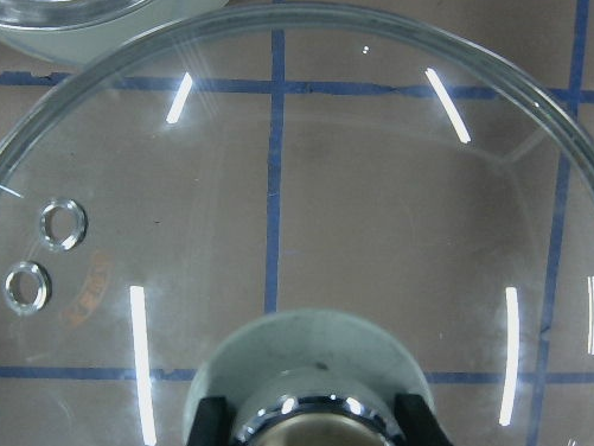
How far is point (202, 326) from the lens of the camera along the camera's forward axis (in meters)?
0.440

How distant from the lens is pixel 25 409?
0.405 meters

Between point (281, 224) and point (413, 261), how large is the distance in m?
0.113

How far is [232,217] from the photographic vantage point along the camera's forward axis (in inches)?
17.34

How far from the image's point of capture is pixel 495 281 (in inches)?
18.33

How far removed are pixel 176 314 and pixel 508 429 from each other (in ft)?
1.004

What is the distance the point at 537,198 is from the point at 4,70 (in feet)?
1.430

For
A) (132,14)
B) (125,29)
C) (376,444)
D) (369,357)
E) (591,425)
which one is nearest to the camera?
(376,444)

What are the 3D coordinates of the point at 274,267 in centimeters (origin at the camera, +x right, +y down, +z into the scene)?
(-1.9, 3.7, 45.0)

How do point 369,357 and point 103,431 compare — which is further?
point 103,431

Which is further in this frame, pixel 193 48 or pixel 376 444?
pixel 193 48

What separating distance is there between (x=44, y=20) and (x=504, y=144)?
1.133ft

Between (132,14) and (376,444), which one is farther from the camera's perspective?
(132,14)

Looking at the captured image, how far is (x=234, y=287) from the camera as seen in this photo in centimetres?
44.9

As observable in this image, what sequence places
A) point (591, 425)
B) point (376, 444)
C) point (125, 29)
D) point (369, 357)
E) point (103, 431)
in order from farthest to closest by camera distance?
point (591, 425) → point (103, 431) → point (125, 29) → point (369, 357) → point (376, 444)

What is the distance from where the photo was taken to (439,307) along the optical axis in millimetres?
465

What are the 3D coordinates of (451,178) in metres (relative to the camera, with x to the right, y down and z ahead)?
(0.125, -0.036, 0.449)

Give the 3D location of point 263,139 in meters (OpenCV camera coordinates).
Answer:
(-0.026, -0.066, 0.433)

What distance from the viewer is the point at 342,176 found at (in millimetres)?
442

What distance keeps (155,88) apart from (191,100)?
0.117 feet

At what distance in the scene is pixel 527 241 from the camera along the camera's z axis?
1.517ft

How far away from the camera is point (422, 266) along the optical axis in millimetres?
459

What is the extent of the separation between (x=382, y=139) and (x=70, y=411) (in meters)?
0.320
